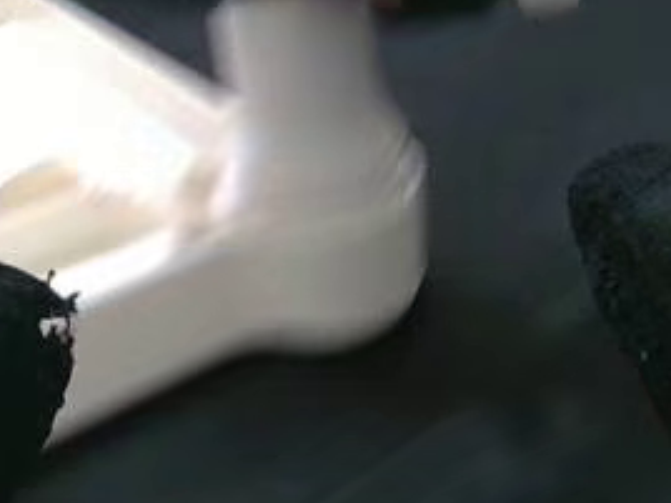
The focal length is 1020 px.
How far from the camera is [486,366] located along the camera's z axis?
0.27m

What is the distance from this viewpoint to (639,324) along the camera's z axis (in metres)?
0.09

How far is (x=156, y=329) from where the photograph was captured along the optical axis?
264 mm

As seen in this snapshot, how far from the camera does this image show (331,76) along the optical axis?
24.2 centimetres

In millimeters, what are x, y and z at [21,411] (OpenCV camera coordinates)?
(-28, 14, 90)

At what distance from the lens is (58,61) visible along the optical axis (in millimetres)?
403

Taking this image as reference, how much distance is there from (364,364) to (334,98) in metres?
0.07

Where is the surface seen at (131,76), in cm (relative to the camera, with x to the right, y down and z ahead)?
(-7.4, -6.2, 35.6)

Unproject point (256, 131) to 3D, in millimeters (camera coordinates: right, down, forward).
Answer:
(-21, -30, 256)

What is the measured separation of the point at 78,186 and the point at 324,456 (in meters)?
0.12

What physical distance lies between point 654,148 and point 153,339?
189mm

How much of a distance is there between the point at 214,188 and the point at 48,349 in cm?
18.9

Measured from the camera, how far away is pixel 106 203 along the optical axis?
0.29 m

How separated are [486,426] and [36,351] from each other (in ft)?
0.57

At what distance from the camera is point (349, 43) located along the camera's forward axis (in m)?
0.24

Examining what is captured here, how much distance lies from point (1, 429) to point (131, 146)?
26.0 cm

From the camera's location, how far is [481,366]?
0.27 metres

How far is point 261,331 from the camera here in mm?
279
